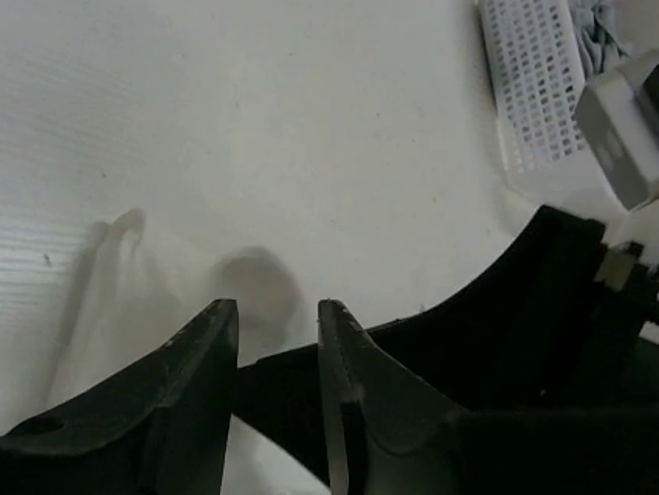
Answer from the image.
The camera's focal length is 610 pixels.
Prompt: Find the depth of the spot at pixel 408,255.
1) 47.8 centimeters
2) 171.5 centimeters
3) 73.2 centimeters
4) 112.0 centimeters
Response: 1

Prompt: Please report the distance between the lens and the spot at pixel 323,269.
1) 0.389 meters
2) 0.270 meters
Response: 1

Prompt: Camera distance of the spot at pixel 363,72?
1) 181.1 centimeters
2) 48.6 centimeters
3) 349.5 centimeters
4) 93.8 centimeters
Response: 2

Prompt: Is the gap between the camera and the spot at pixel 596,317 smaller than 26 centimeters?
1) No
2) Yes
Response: 2

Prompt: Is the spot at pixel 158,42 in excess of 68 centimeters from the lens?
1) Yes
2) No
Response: 2

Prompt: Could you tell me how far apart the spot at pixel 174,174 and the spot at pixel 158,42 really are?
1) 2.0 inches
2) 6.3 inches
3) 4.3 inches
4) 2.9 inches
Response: 4

